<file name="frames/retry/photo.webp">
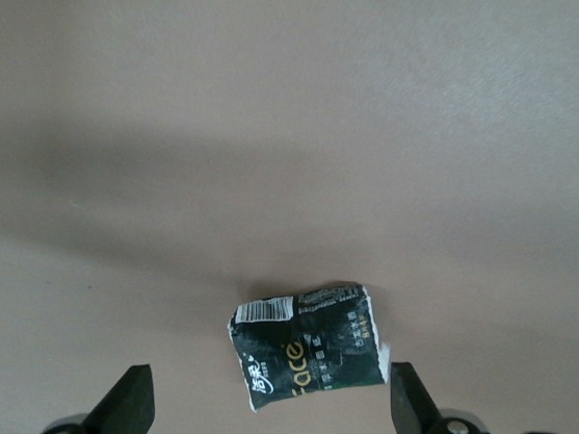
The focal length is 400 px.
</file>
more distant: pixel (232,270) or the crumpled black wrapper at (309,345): Pixel (232,270).
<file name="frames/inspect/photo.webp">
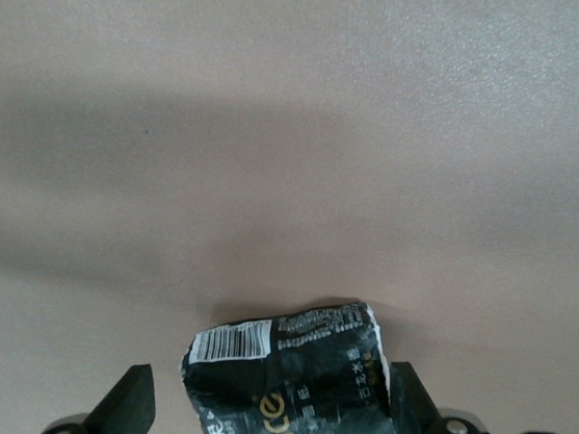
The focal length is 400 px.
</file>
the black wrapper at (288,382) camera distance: 13.4 centimeters.
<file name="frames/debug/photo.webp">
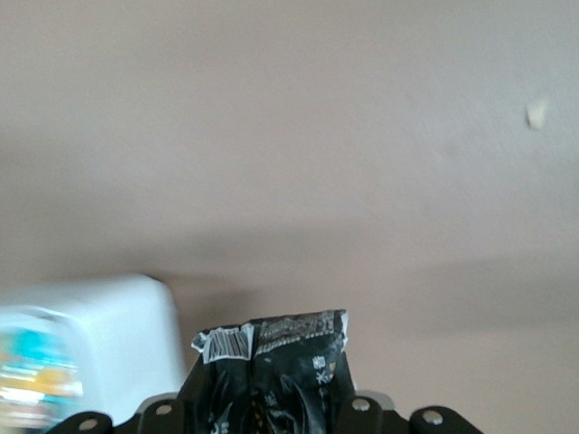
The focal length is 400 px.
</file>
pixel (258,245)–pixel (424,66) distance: 18.0 centimeters.
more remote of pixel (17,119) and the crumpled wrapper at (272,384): Pixel (17,119).
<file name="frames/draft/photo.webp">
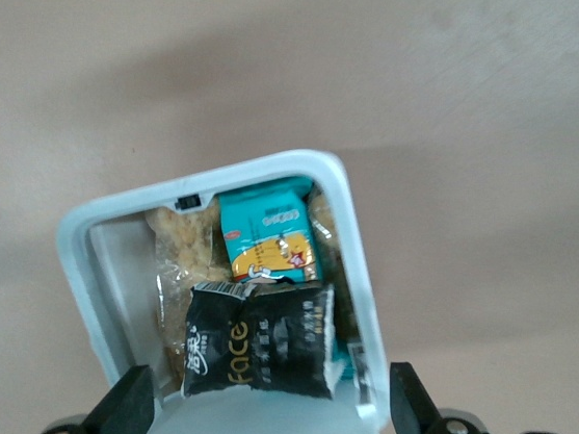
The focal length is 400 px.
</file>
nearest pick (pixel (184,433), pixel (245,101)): Pixel (184,433).
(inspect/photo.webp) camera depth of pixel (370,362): 13.5 centimeters.
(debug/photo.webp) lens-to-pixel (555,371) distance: 28.5 centimeters.
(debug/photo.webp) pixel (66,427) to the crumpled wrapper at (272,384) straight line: 5.9 centimeters.
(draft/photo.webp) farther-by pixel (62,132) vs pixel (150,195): 13.4 centimeters.
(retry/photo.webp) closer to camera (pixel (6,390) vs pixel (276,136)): Pixel (276,136).
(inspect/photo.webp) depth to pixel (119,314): 16.7 centimeters.
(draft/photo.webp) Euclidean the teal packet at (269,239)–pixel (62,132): 22.1 centimeters.
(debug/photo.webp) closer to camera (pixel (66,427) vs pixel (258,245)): Pixel (66,427).
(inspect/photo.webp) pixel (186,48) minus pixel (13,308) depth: -3.2 centimeters.
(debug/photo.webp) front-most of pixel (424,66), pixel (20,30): Pixel (424,66).
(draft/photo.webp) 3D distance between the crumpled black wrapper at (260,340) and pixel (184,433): 7.0 centimeters.
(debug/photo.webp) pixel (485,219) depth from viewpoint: 28.6 centimeters.
